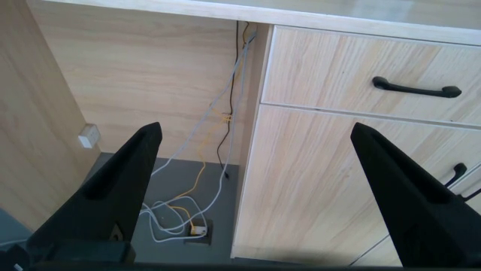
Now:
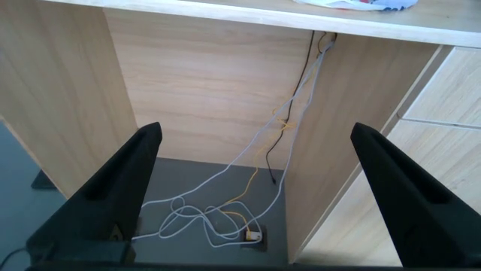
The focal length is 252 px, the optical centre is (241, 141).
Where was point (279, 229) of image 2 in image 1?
[225, 224]
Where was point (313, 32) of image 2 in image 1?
[237, 23]
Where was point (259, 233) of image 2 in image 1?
[204, 228]
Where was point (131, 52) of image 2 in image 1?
[64, 45]
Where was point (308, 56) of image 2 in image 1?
[237, 48]
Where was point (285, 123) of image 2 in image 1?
[227, 116]
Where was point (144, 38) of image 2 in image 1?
[74, 30]
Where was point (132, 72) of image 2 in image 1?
[69, 66]
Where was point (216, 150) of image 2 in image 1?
[168, 145]
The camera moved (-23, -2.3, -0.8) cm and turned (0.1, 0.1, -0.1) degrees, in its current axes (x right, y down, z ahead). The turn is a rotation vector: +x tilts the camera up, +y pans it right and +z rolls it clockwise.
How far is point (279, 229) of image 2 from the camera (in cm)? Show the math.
In image 1: (225, 224)
Lens distortion: small
Corrected for the turn = (225, 224) rotated by (-0.1, -0.1, 0.1) degrees = (224, 224)
Disparity in x = 224 - 279 = -55 px
Pixels from centre = 224 - 241 = -17 px
Depth = (focal length · move right - pixels from centre · move ahead) / disparity = (252 · (-23) - (-17) · (-0.8)) / (-55) = (-5796 - 13.6) / (-55) = -5809.6 / (-55) = 105.6 cm
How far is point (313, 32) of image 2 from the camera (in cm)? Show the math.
In image 1: (237, 23)
Lens distortion: small
Corrected for the turn = (237, 23) rotated by (-0.1, -0.1, 0.1) degrees = (237, 24)
Disparity in x = 237 - 313 = -76 px
Pixels from centre = 237 - 241 = -4 px
Depth = (focal length · move right - pixels from centre · move ahead) / disparity = (252 · (-23) - (-4) · (-0.8)) / (-76) = (-5796 - 3.2) / (-76) = -5799.2 / (-76) = 76.3 cm
